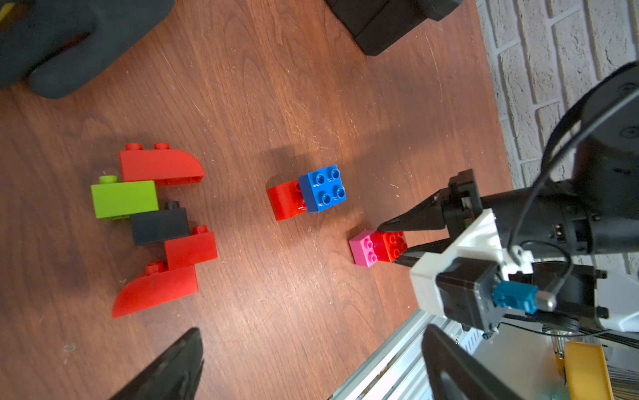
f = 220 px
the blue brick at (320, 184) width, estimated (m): 0.036
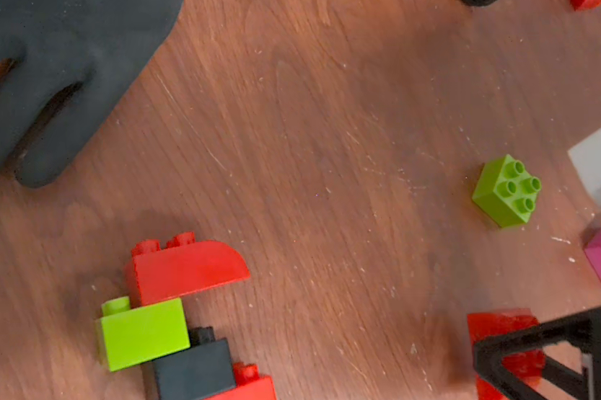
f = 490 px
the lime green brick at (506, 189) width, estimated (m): 0.039
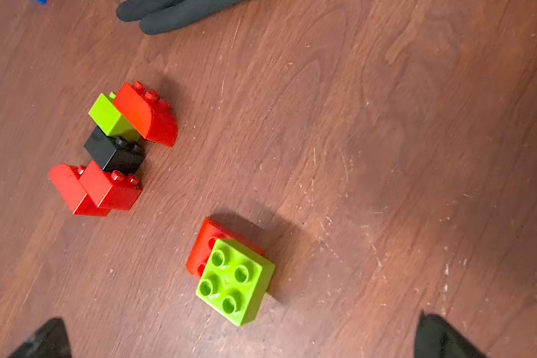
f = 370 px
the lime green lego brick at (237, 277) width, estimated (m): 0.035
